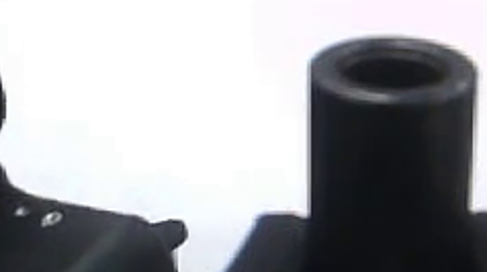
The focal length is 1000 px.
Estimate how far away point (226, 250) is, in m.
0.63
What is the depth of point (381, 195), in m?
0.10
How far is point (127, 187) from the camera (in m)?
0.66
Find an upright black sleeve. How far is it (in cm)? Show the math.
Location: (389, 207)
Edge pixels: (310, 208), (470, 214)
Apparent span = sqrt((470 - 310)**2 + (214 - 208)**2) = 160 px
Physical span ~ 1.7 cm
Depth = focal length * physical span / apparent span = 1000 * 1.7 / 160 = 10.6 cm
